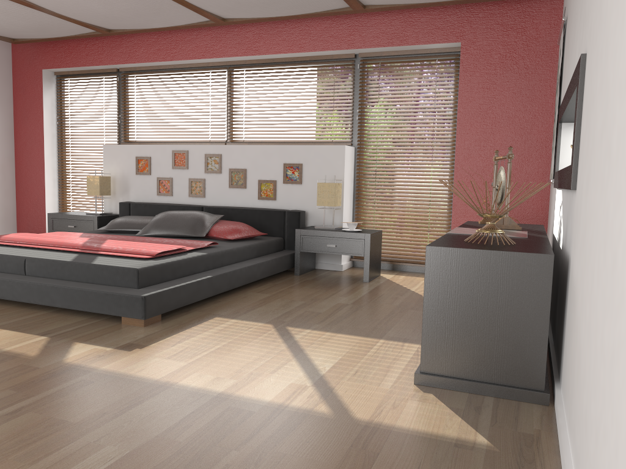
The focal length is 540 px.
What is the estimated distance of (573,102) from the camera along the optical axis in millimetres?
2586

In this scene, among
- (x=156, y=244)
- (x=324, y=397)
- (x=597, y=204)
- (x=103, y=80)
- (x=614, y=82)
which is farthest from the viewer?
(x=103, y=80)

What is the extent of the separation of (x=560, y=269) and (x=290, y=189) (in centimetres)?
313

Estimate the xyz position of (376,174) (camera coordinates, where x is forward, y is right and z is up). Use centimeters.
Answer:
(529, 62, 59)

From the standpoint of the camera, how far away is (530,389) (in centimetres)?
219

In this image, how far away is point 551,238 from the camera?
3.77m

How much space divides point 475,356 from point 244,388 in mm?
974

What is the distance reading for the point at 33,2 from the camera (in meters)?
4.83

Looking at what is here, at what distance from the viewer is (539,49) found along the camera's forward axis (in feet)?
14.8

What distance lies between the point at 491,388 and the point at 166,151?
4560 millimetres

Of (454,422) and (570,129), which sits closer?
(454,422)

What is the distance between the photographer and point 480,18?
467 centimetres

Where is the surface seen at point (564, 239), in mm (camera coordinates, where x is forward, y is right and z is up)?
(2526, 1172, -24)

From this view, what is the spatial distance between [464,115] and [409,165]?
2.31 feet

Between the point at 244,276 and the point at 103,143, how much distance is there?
134 inches

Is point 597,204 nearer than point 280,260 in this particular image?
Yes

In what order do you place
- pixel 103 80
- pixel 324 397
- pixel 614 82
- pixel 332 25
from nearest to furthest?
pixel 614 82 → pixel 324 397 → pixel 332 25 → pixel 103 80

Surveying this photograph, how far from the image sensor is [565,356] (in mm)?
2052

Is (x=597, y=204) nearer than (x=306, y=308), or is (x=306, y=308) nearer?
(x=597, y=204)

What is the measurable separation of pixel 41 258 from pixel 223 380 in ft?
6.24

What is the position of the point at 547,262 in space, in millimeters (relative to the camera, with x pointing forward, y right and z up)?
(2133, 922, -109)

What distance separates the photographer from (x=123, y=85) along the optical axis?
6.36m

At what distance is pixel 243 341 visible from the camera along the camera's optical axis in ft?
9.54
